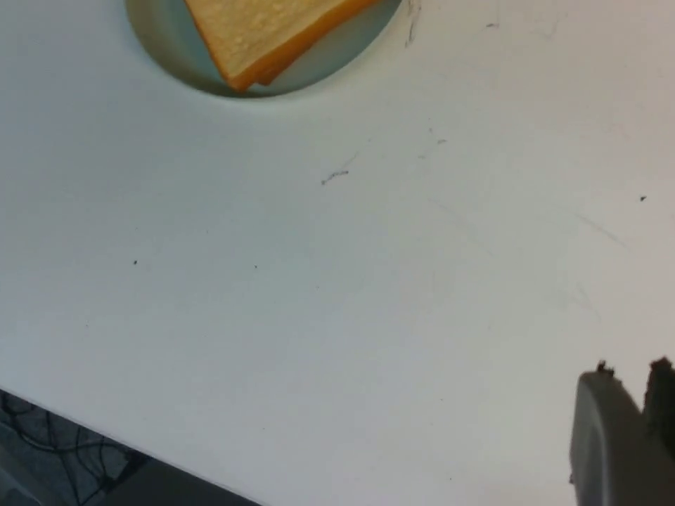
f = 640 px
Operator: Please tell me the depth of the spot at column 414, row 322 as seen from the camera. Measure in metres. Round it. Tell me briefly.
Robot: Roughly 0.34 m from the viewpoint.
Operator: Is the spot at column 643, row 148 in front of the spot at column 102, row 64, as seen from the camera? True or false?
Robot: true
Operator: Which has the lower depth value, the spot at column 404, row 192 or the spot at column 670, row 331? Tell me briefly.
Robot: That would be the spot at column 670, row 331.
